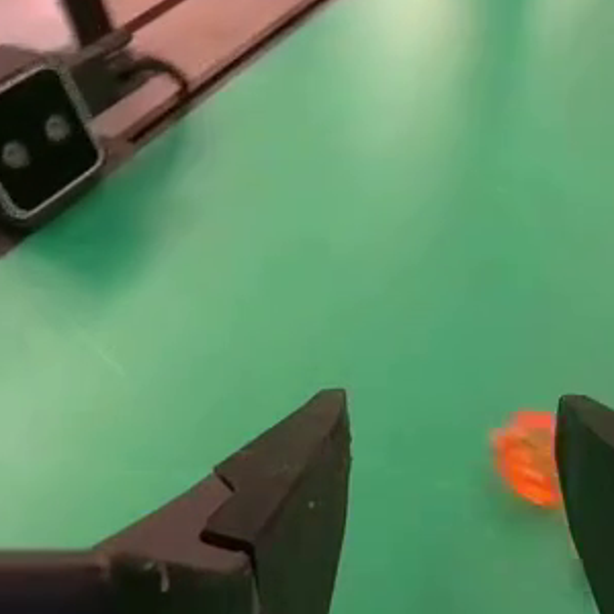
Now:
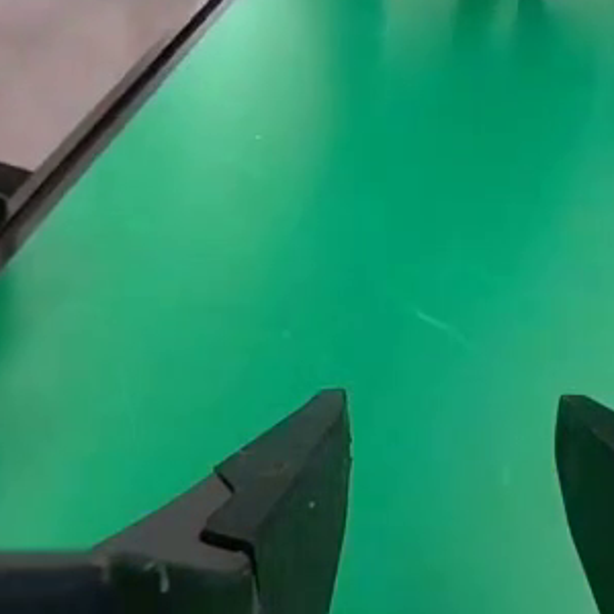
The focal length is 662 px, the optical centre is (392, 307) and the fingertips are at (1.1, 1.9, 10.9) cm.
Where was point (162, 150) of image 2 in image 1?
[314, 64]
